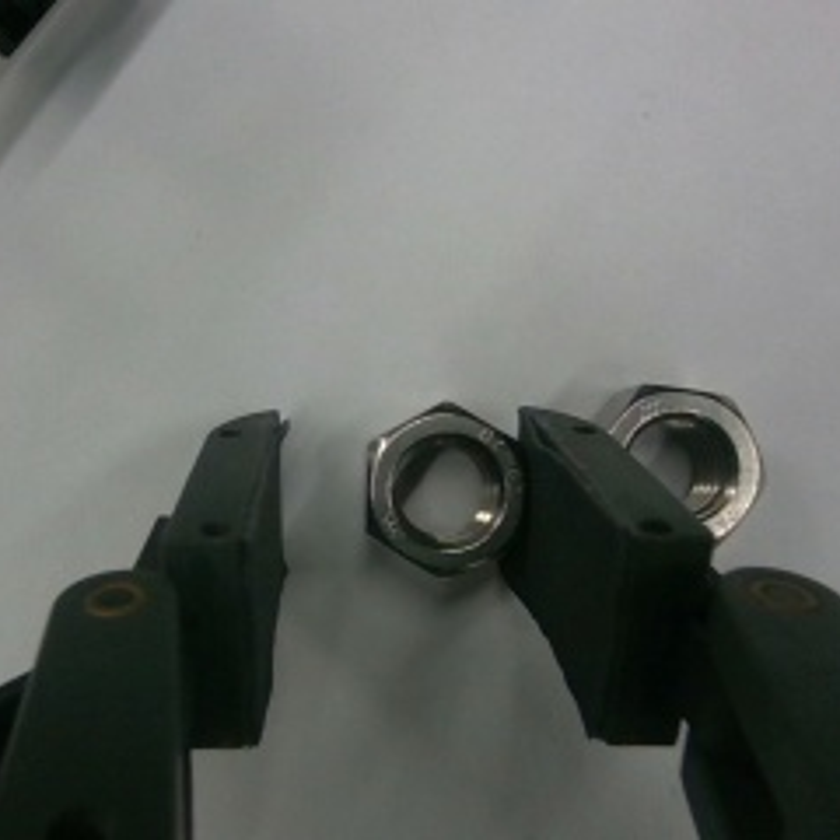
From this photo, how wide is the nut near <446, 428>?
1.8cm

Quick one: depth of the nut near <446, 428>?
8.9cm

